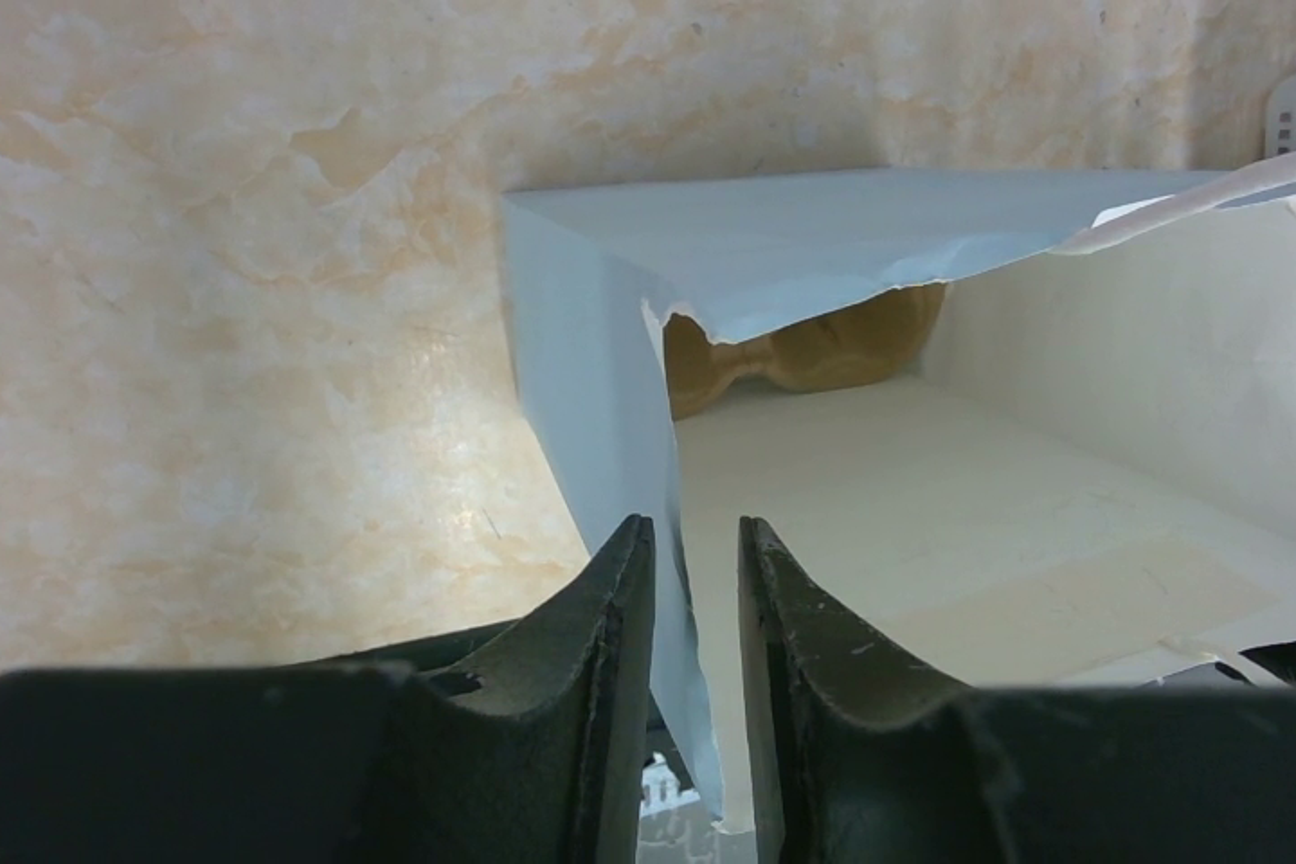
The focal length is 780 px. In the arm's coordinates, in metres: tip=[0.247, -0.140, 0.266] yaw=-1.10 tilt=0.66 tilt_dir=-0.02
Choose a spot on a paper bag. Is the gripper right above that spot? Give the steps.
Paper bag: at (1124, 495)
Where the gripper would land: (521, 337)
Offset right in the image ≈ 0.188 m
Offset up in the image ≈ -0.041 m
Image right, in the arm's axes = (cos(yaw), sin(yaw)) = (cos(-1.10), sin(-1.10)) = (0.454, -0.891)
Image up, in the arm's axes = (-sin(yaw), cos(yaw)) = (0.891, 0.454)
Move = offset right * image right + offset up * image up = 0.188 * (0.454, -0.891) + (-0.041) * (0.891, 0.454) = (0.049, -0.186) m
Target = tip + move = (0.247, -0.140) + (0.049, -0.186) = (0.296, -0.326) m
Distance to move = sqrt(0.049^2 + (-0.186)^2) = 0.192 m
Lined up (within 0.02 m)? 0.192 >= 0.02, so no
